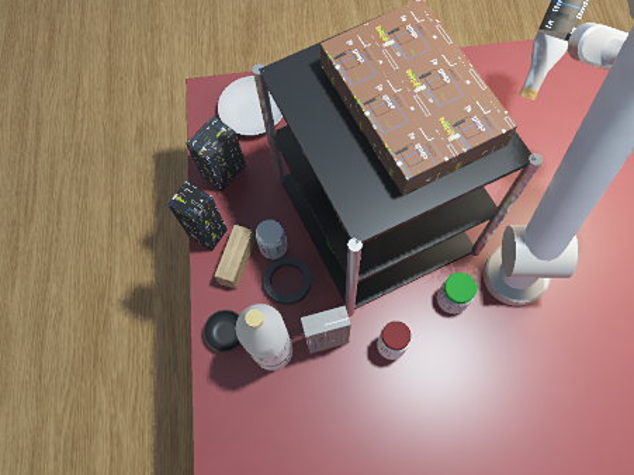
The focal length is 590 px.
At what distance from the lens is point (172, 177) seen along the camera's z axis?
7.009 feet

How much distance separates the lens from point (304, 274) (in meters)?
1.32

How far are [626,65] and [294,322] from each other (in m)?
0.81

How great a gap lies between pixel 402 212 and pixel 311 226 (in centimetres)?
47.4

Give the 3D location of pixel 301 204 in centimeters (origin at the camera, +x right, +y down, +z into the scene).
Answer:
(-3.7, -7.8, 138.9)

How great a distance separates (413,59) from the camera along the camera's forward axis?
0.94m

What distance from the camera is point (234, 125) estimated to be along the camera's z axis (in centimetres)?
147.1

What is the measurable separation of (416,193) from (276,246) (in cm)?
44.1

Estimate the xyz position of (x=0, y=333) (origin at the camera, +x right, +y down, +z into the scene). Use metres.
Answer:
(-1.073, 0.326, 1.948)

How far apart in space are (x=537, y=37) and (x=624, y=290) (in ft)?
1.92

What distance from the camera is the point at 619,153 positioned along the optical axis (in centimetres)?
85.3

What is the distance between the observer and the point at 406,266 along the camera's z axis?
1.33m

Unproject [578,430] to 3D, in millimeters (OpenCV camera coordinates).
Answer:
(522, 387, 1209)

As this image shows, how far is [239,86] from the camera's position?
1.50m

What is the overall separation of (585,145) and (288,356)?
689 mm

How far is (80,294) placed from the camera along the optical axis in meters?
1.99

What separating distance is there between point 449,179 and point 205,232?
22.45 inches

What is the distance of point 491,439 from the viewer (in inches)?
47.55
